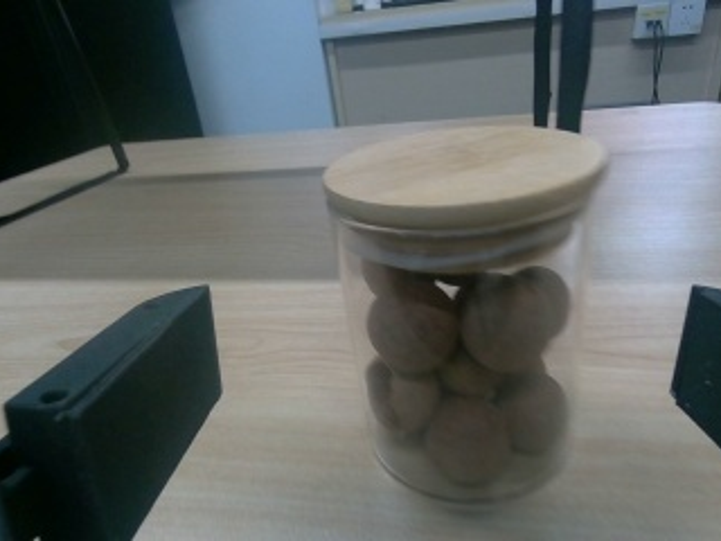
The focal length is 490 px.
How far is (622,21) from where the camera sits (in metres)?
1.37

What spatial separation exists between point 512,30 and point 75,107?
1.36 meters

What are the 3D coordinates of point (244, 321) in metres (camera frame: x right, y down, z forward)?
(-0.056, 0.025, 0.246)

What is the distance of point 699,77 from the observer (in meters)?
1.38

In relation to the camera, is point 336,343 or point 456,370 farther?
point 336,343

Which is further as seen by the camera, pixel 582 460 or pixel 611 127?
pixel 611 127

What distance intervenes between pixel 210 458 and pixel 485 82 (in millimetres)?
1615

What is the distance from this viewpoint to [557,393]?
133 millimetres

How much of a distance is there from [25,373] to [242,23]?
5.559ft

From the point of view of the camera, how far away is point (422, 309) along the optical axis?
117mm

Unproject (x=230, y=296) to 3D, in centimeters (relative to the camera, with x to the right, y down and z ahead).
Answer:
(-6.9, 1.4, 27.1)

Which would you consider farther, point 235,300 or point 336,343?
point 235,300

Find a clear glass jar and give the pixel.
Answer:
(465,373)

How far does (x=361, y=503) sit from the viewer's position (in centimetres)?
14.2

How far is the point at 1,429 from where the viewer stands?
0.640 ft

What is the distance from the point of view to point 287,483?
152mm

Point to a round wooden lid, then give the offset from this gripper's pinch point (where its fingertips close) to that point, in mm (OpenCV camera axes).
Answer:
[465,174], offset (7, -32, 7)

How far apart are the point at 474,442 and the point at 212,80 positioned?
1887 mm

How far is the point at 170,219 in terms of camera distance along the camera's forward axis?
1.336ft
